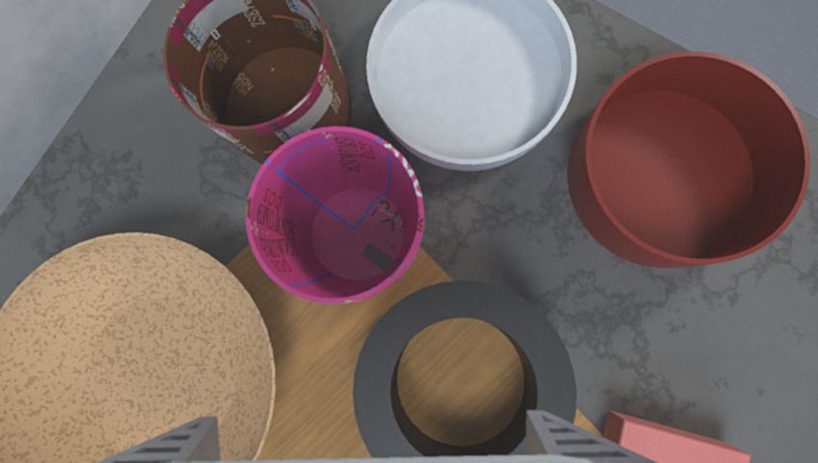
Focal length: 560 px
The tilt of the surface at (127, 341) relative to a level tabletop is 0 degrees.
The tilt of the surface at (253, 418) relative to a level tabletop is 46 degrees.
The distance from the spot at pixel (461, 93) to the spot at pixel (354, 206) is 0.100 meters.
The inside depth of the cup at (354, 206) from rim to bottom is 0.078 meters.
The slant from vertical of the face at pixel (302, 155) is 3 degrees.
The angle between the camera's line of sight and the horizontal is 82 degrees.
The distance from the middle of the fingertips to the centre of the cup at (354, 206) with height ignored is 0.088 meters.
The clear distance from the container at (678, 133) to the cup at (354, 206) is 0.091 meters.
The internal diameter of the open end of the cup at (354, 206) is 0.082 meters.
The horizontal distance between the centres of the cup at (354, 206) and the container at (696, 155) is 0.191 meters.
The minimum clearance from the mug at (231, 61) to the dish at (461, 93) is 0.014 meters.
